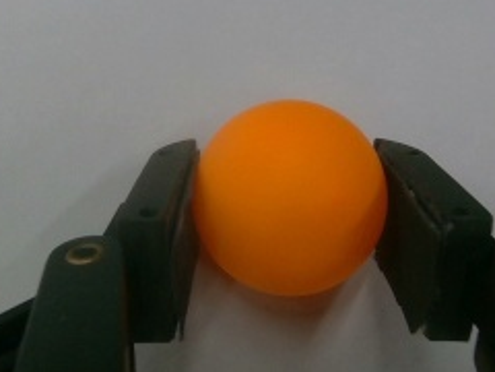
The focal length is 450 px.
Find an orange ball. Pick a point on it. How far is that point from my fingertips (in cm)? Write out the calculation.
Where the fingertips would meet: at (279, 178), depth ≈ 11.4 cm
Orange ball: at (291, 184), depth ≈ 7.3 cm
Forward = object depth - fingertip depth = 7.3 - 11.4 = -4.1 cm
Right of the fingertips ≈ -0.1 cm
Down from the fingertips ≈ -0.2 cm
Distance = sqrt(forward^2 + right^2 + down^2) = sqrt((-4.1)^2 + (-0.1)^2 + (-0.2)^2) = 4.1 cm
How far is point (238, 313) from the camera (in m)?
0.099
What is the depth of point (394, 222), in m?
0.083
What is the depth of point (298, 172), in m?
0.074
